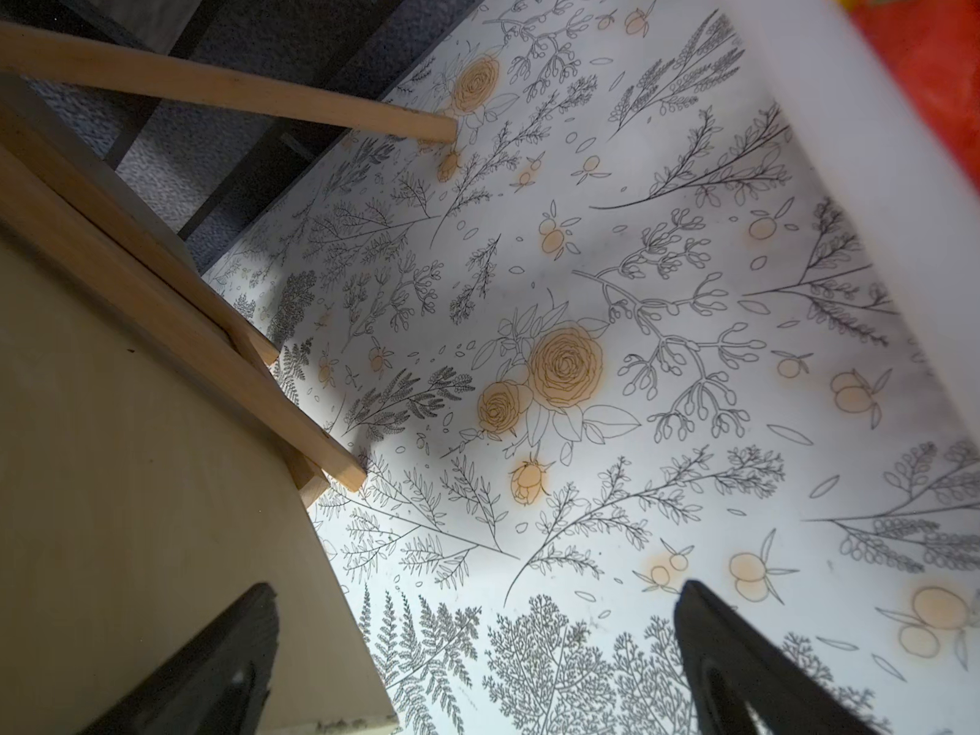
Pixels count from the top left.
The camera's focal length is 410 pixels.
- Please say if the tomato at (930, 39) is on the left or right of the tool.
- right
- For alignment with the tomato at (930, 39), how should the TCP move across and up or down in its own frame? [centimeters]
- 10.5 cm to the right, 11.0 cm up
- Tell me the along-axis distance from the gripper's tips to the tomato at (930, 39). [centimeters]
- 5.5 cm
